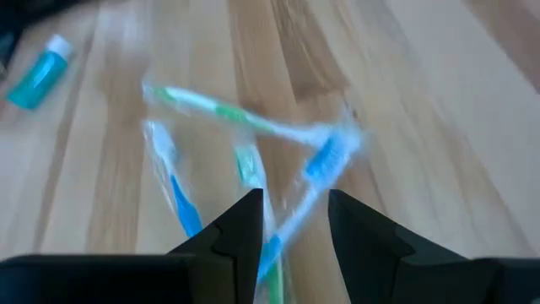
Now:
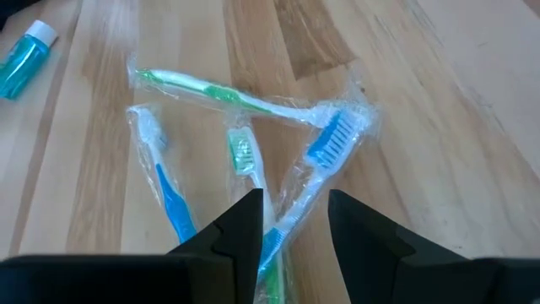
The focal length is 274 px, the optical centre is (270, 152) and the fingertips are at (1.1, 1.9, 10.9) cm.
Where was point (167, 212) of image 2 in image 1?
[180, 219]
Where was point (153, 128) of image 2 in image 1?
[166, 143]
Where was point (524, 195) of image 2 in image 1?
[489, 211]
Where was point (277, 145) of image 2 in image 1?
[278, 161]
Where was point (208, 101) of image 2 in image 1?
[218, 120]
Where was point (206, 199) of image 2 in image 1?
[215, 207]
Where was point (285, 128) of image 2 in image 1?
[286, 146]
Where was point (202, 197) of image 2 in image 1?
[212, 205]
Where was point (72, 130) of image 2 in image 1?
[89, 140]
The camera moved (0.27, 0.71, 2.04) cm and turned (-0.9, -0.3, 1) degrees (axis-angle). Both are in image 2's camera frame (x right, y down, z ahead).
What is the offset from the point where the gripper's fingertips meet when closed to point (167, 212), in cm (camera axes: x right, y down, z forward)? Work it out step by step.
Match in image 1: (180, 219)
Lens distortion: small
Without the rotation = (180, 219) rotated by (0.9, 0.3, -1) degrees = (183, 216)
Disparity in x = 183 - 167 = 16 px
Pixels from centre = 183 - 270 = -87 px
Depth = (focal length * move right - pixels from centre * move ahead) / disparity = (274 * 0.27 - (-87) * 2.04) / 16 = (73.98 - (-177.48)) / 16 = 251.46 / 16 = 15.7 cm
Right of the camera = (x - centre x) * depth / focal length = (167 - 270) * 15.7 / 274 = -5.9 cm
Down from the camera = (y - centre y) * depth / focal length = (212 - 152) * 15.7 / 274 = 3.4 cm
Offset = (right, down, depth) - fingertips = (-5.9, 3.4, 15.7) - (1.1, 1.9, 10.9) = (-7.0, 1.5, 4.8) cm
Is that point where the fingertips would close? no
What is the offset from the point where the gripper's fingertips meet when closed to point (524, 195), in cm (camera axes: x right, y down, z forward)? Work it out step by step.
Match in image 1: (489, 211)
Lens distortion: small
Without the rotation = (489, 211) rotated by (0.9, 0.3, -1) degrees = (492, 203)
Disparity in x = 492 - 524 = -32 px
Pixels from centre = 492 - 270 = 222 px
Depth = (focal length * move right - pixels from centre * move ahead) / disparity = (274 * 0.27 - 222 * 2.04) / (-32) = (73.98 - 452.88) / (-32) = -378.9 / (-32) = 11.8 cm
Right of the camera ≈ 11.1 cm
Down from the camera ≈ 1.9 cm
Offset = (right, down, depth) - fingertips = (11.1, 1.9, 11.8) - (1.1, 1.9, 10.9) = (10.0, 0.0, 0.9) cm
Is that point where the fingertips would close? no
